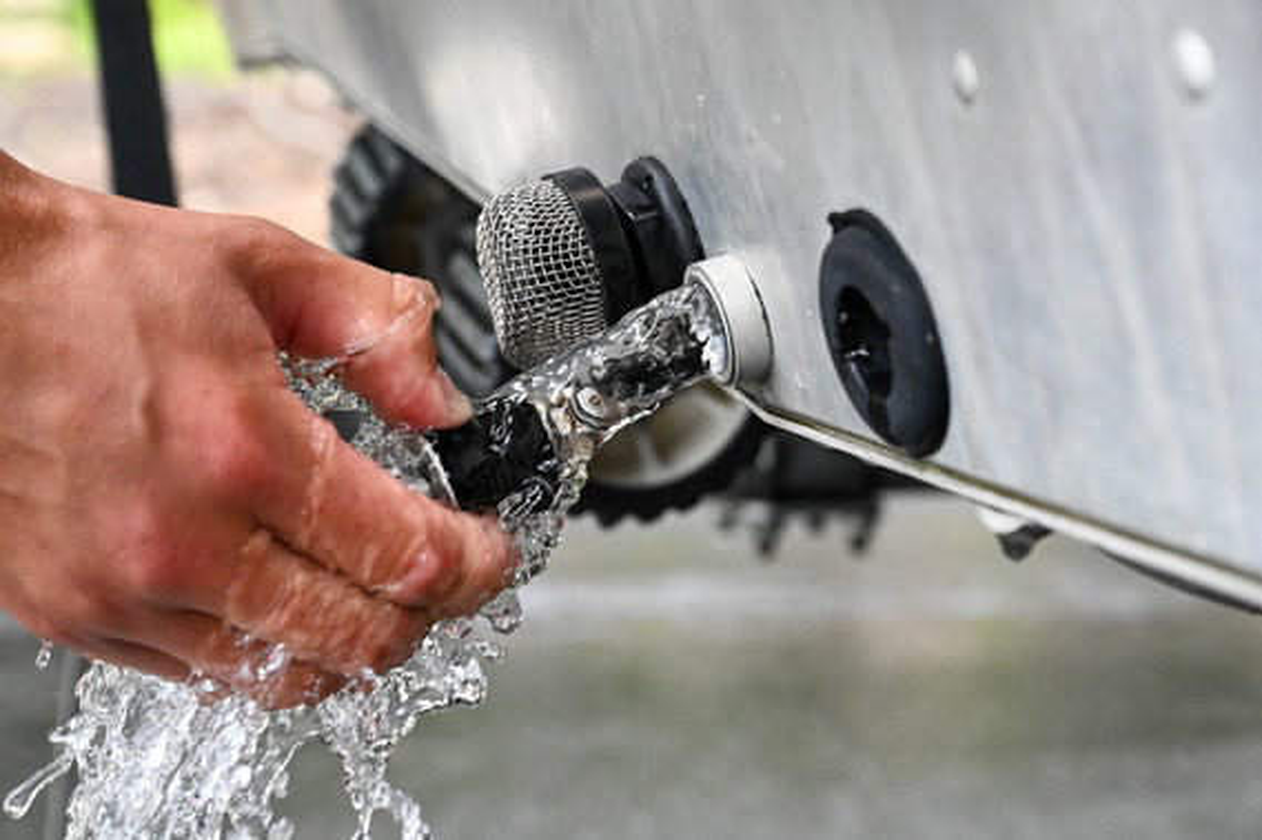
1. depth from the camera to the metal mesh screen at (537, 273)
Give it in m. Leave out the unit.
0.700
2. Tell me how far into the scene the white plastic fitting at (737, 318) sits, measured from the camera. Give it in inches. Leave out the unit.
25.9
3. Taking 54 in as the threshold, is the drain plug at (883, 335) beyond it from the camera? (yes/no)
No.
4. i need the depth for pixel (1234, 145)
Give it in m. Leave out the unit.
0.457
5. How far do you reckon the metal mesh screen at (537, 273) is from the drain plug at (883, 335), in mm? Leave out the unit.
148
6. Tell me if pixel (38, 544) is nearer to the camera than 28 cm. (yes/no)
No.
